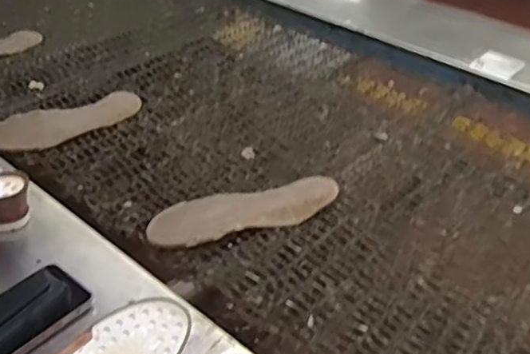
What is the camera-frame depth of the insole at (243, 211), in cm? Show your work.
Edges: (145, 233), (339, 192)
Real size across the line of sight ~ 26.2 cm
Apparent size = sqrt((339 - 145)**2 + (233 - 192)**2) = 198 px
Focal length ~ 630 px
Depth = focal length * real size / apparent size = 630 * 26.2 / 198 = 83.4 cm
